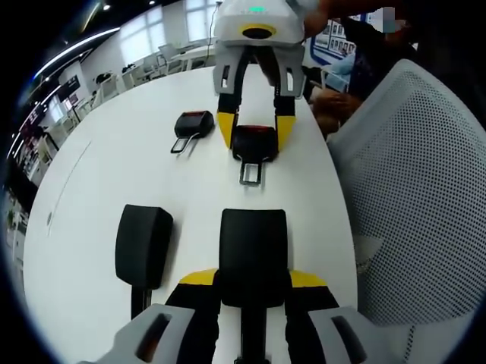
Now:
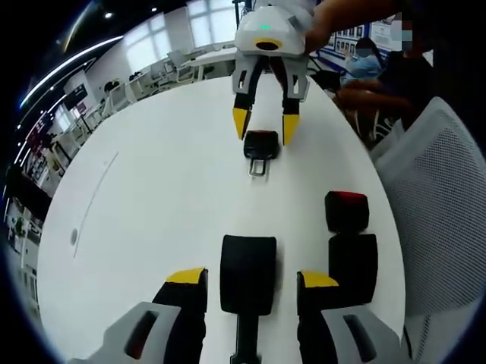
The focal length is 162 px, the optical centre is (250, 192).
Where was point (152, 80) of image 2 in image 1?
[144, 73]
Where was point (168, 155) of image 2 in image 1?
[122, 139]
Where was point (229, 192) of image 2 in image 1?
[154, 167]
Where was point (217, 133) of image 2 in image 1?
[165, 117]
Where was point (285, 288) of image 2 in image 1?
[178, 266]
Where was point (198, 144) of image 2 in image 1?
[146, 127]
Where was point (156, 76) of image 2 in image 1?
[148, 69]
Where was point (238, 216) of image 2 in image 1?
[153, 189]
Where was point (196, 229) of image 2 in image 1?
[121, 200]
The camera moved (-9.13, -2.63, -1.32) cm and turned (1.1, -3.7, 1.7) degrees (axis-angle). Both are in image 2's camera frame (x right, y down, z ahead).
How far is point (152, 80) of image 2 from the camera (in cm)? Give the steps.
Same point in image 1: (144, 73)
Lens distortion: too large to triangulate
Depth by eye ≈ 267.3 cm
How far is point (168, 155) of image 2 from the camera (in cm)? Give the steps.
Same point in image 1: (122, 139)
Lens distortion: too large to triangulate
Depth by eye ≈ 26.5 cm
